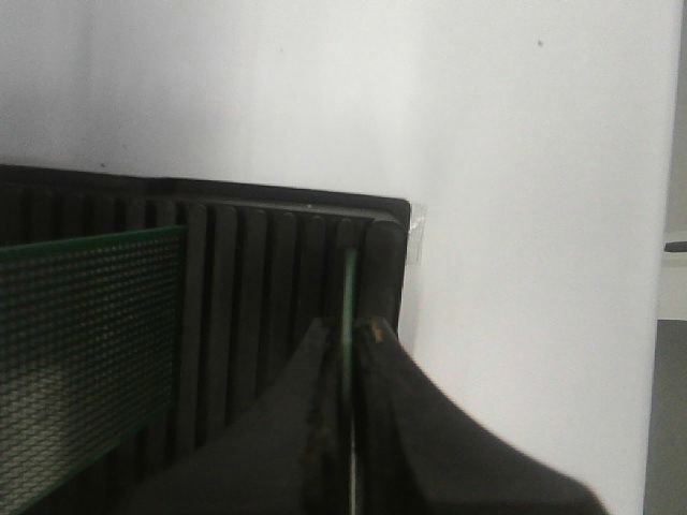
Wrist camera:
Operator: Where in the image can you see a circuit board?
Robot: (349, 302)
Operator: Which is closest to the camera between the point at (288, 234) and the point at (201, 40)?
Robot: The point at (288, 234)
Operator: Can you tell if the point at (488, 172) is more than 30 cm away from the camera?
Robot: No
